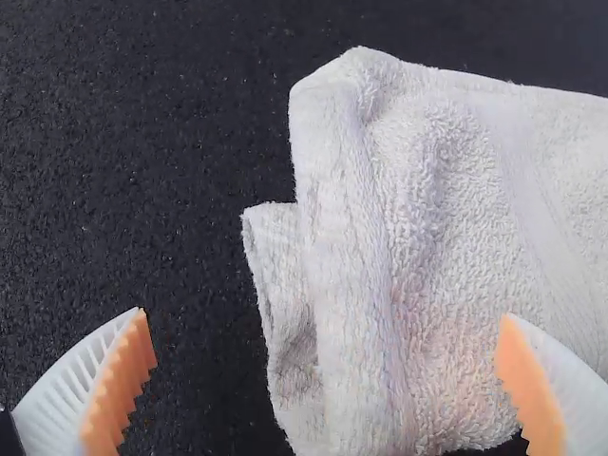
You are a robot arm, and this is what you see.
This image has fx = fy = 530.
**which one is more distant the spot at (472,412) or the spot at (207,139)**
the spot at (207,139)

**Does the camera see the spot at (365,319) at a greater distance than the spot at (375,57)? Write 1 for yes and 0 for no.**
0

**Say the depth of the spot at (103,400).**
8.6 cm

**depth of the spot at (127,169)**
13.8 cm

**What's the range from the camera to the spot at (520,230)?**
13.7 cm

